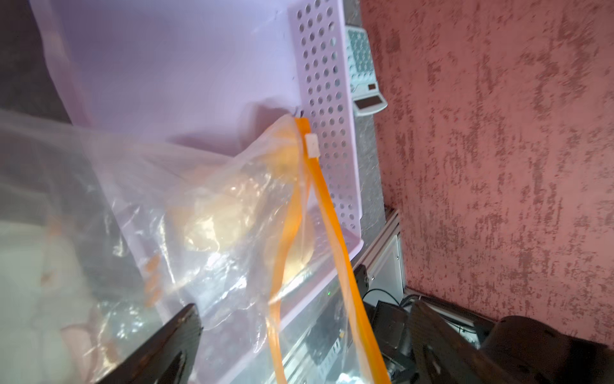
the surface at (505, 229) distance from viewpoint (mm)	470
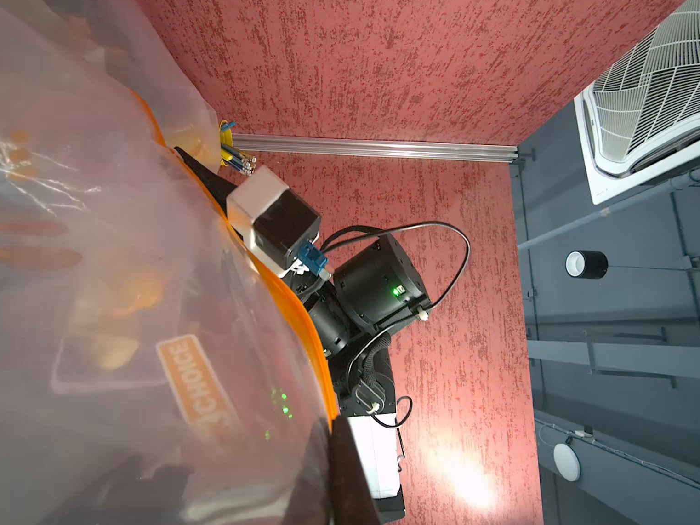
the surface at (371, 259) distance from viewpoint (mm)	262
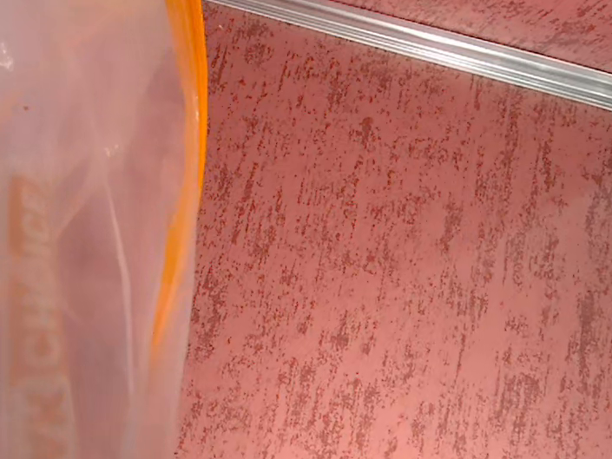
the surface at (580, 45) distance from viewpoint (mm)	896
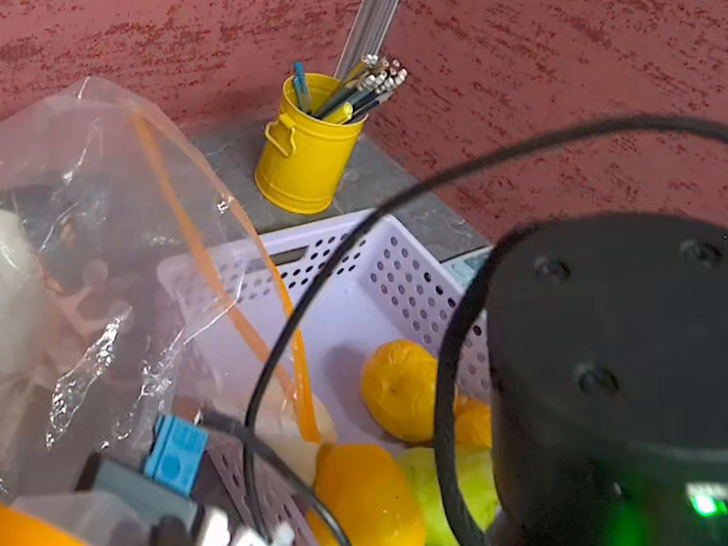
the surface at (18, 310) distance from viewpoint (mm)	480
